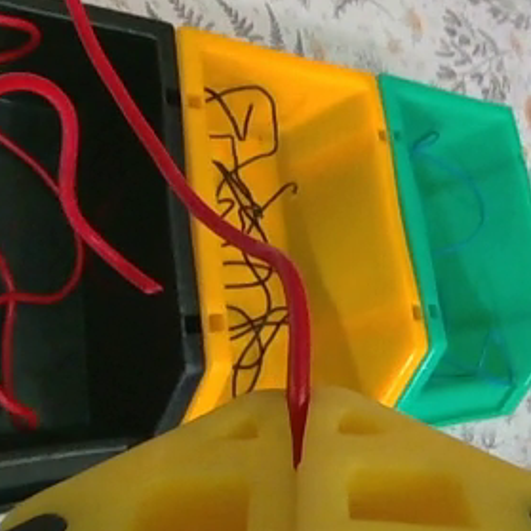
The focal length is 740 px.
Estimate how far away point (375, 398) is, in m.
0.341
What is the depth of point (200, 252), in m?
0.279
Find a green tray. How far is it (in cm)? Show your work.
Pixel: (493, 316)
Edges: (465, 98), (484, 417)
Apparent size = √((484 − 465)² + (417 − 98)²) = 320 px
Real size ≈ 18.1 cm
Depth = focal length × real size ÷ apparent size = 740 × 18.1 ÷ 320 = 41.9 cm
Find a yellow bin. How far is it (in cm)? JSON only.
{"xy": [282, 128], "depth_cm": 38.2}
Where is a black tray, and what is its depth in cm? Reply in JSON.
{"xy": [109, 360], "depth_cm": 29.8}
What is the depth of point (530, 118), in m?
0.628
